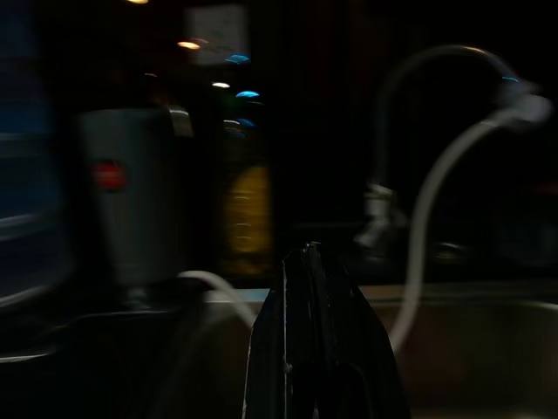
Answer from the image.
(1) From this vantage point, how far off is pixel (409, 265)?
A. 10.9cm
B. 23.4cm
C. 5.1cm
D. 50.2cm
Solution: D
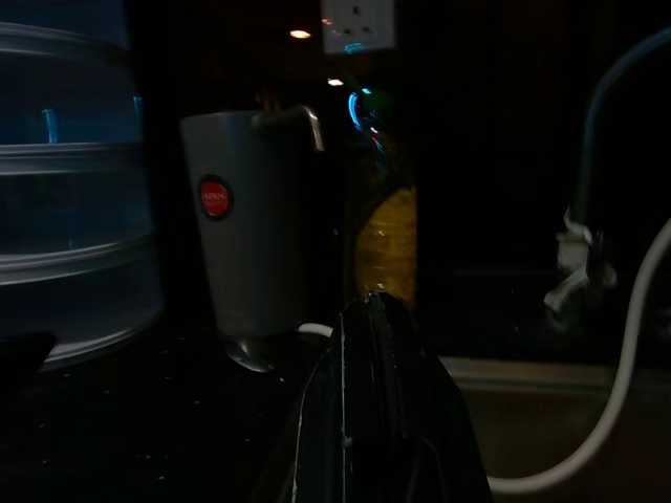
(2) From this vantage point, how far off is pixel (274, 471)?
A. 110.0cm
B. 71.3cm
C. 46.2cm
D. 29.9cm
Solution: D
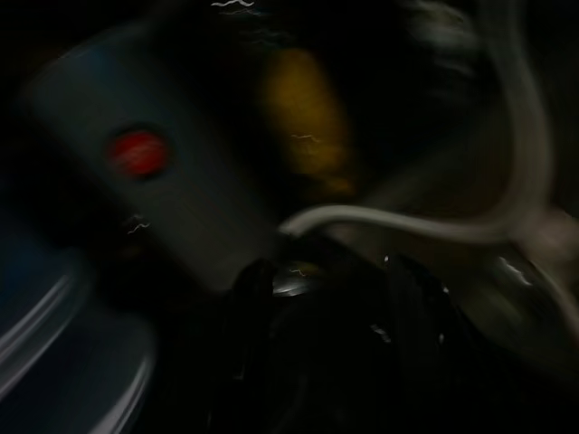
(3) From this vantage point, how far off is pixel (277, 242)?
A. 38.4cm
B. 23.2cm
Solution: A
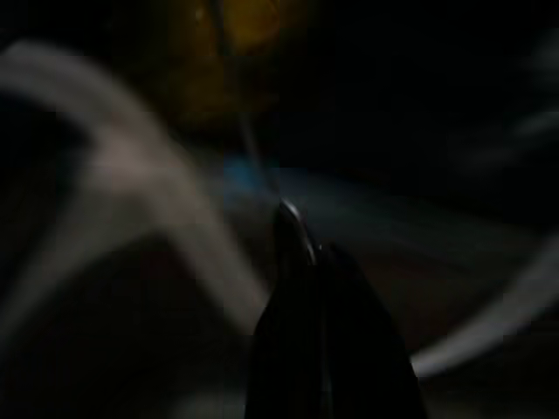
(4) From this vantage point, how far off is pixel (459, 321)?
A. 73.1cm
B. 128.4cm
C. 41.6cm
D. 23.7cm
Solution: D
